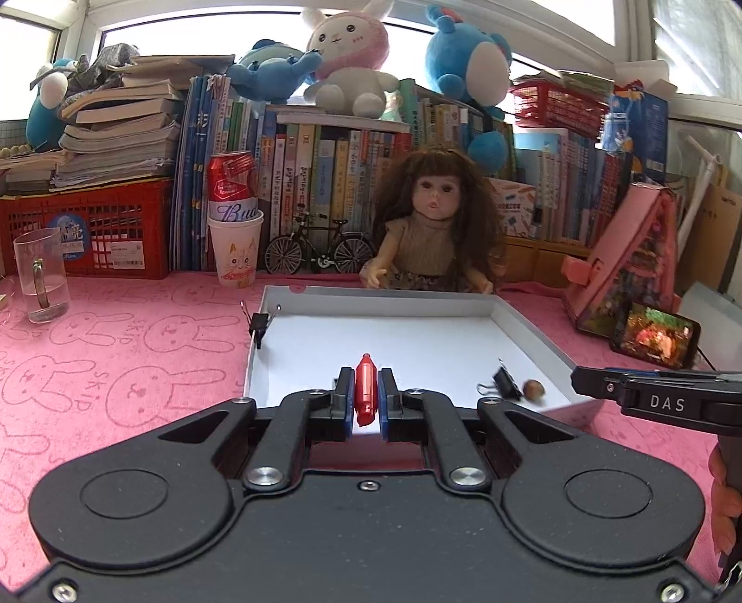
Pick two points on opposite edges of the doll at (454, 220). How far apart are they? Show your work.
Physical size ≈ 18.2 cm
Endpoints: (374, 217), (500, 222)
Size in the image = √((500 − 374)² + (222 − 217)²) = 126 px
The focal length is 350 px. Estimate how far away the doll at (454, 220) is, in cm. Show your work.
Depth = focal length × physical size ÷ size in the image = 350 × 18.2 ÷ 126 = 50.6 cm
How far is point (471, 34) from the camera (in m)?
0.478
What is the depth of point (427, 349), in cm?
36.6
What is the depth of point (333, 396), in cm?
10.7
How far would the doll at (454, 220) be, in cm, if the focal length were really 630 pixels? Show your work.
Depth = focal length × physical size ÷ size in the image = 630 × 18.2 ÷ 126 = 91.0 cm
